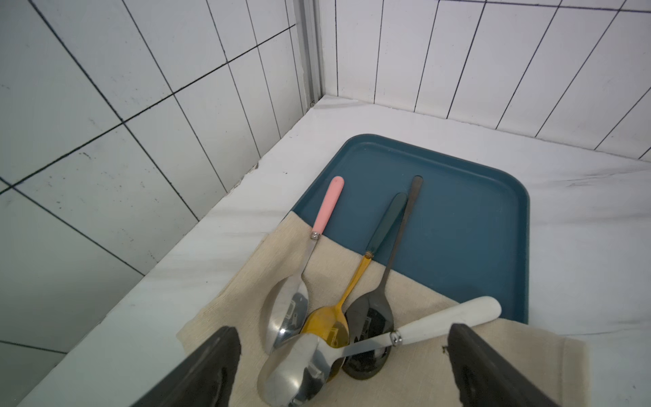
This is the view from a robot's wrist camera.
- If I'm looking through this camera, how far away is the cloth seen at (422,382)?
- The camera sees the cloth seen at (422,382) at a depth of 6in.
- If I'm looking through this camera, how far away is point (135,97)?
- The camera sees point (135,97) at a depth of 10in.
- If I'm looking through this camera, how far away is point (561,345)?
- The camera sees point (561,345) at a depth of 7in.
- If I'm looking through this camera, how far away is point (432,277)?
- The camera sees point (432,277) at a depth of 9in.
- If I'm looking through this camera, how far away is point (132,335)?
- The camera sees point (132,335) at a depth of 7in.
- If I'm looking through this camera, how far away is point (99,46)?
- The camera sees point (99,46) at a depth of 8in.
